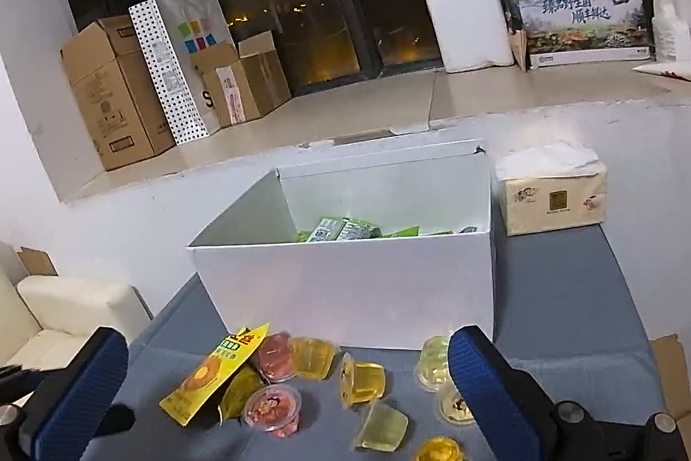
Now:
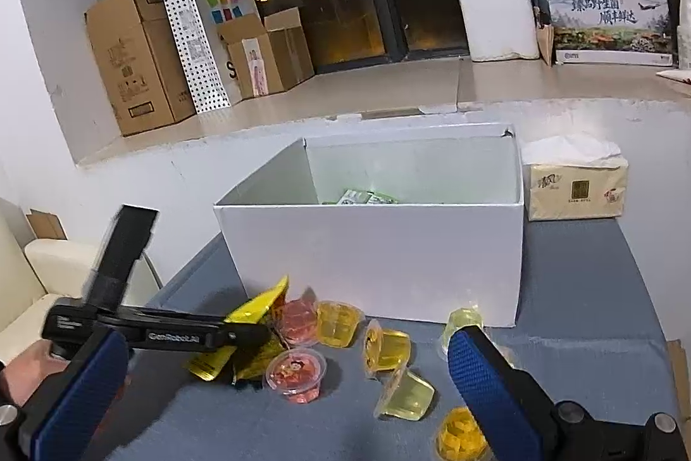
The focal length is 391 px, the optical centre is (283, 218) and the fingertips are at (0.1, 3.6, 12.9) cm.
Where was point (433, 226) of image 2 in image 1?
[398, 260]
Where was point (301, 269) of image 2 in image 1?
[276, 307]
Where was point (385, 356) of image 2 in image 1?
[360, 389]
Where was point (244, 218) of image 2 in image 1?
[217, 259]
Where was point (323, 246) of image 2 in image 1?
[296, 284]
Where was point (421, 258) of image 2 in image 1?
[390, 290]
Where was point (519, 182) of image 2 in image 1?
[491, 203]
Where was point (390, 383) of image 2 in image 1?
[365, 415]
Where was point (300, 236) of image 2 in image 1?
[274, 274]
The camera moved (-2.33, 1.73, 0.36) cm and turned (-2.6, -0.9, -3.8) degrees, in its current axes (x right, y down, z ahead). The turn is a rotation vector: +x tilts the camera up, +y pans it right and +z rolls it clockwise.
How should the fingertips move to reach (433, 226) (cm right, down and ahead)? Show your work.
Match in image 1: (398, 260)
Lens distortion: too large to triangulate
Estimated depth ≈ 27.7 cm
Right of the camera ≈ 11.2 cm
Down from the camera ≈ 0.6 cm
From the fingertips = (right, down, depth) − fingertips = (11.2, 0.6, 27.7) − (0.1, 3.6, 12.9) = (11.1, -3.0, 14.8) cm
Between the fingers? no
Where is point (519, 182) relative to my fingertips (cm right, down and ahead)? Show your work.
Match in image 1: (491, 203)
Lens distortion: too large to triangulate
Estimated depth ≈ 26.7 cm
Right of the camera ≈ 18.6 cm
Down from the camera ≈ -2.8 cm
From the fingertips = (right, down, depth) − fingertips = (18.6, -2.8, 26.7) − (0.1, 3.6, 12.9) = (18.5, -6.4, 13.8) cm
Between the fingers? no
